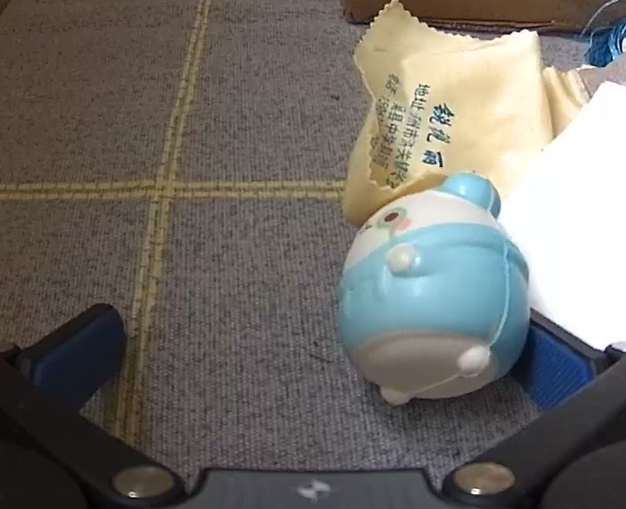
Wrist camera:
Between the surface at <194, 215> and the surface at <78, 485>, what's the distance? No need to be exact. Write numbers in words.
twelve centimetres
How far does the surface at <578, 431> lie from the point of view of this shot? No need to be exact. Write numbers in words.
seven centimetres
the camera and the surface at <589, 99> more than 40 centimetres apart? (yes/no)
no
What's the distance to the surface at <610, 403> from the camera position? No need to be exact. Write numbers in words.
eight centimetres
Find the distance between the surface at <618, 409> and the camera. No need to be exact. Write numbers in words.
seven centimetres
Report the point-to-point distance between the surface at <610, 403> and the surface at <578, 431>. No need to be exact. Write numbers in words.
one centimetre
